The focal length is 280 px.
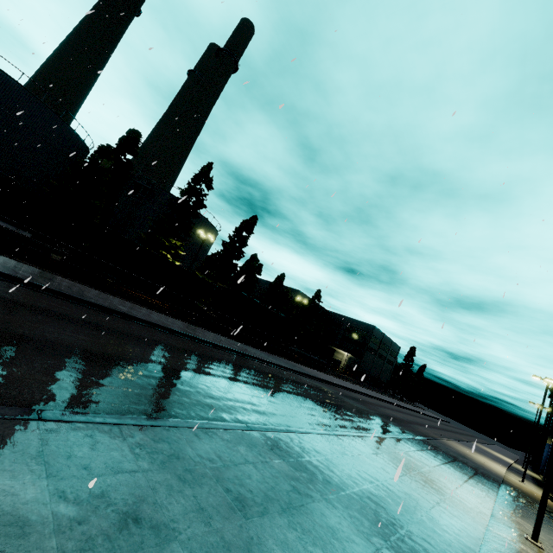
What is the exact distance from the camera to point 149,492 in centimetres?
390

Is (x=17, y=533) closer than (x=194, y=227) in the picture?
Yes

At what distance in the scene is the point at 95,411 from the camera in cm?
570

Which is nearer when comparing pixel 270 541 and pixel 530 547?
pixel 270 541

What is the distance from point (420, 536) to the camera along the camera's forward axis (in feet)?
20.8

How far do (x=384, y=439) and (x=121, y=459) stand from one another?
1500cm

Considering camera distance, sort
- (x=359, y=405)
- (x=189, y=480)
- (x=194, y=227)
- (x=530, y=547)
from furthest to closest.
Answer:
(x=194, y=227)
(x=359, y=405)
(x=530, y=547)
(x=189, y=480)

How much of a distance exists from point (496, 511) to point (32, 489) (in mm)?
17326

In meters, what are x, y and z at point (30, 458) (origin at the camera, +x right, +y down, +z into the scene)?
(-3.16, 2.34, 3.56)

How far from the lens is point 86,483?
3580 millimetres

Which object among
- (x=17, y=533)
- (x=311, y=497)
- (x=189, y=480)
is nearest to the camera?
(x=17, y=533)

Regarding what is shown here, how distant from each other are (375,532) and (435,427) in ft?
162

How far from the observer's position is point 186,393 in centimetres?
901

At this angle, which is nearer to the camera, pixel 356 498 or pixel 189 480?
pixel 189 480

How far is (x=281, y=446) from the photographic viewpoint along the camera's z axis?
7.66m

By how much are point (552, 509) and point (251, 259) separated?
2252 inches

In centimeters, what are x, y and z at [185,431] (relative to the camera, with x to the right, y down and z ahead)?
(-199, 338, 603)

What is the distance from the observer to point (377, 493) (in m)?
7.53

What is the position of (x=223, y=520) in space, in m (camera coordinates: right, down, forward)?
(-0.78, 3.57, 4.04)

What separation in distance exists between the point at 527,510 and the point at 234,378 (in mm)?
17617

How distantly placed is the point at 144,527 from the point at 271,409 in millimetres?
8828

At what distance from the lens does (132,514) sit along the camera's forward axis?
3.45 meters

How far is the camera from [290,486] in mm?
5812
